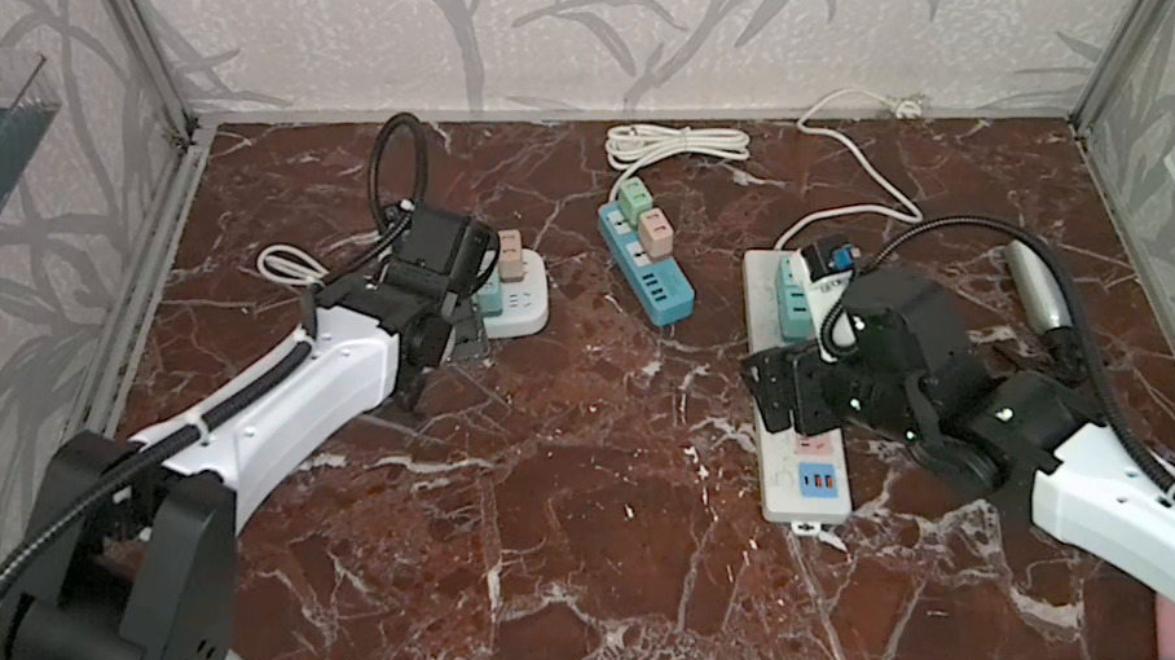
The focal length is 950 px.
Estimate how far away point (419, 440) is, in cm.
96.3
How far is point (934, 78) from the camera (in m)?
1.261
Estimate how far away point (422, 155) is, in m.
0.754
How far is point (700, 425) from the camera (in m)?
0.974
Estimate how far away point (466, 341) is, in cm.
84.1
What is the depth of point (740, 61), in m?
1.237
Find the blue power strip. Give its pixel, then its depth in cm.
(658, 287), 104.8 cm
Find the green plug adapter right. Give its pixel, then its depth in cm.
(636, 199), 107.0 cm
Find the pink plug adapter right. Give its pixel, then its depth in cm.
(656, 232), 103.8 cm
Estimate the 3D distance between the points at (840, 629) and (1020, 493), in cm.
34.9
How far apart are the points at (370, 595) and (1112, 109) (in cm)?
106.8
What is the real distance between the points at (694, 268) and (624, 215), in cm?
10.1
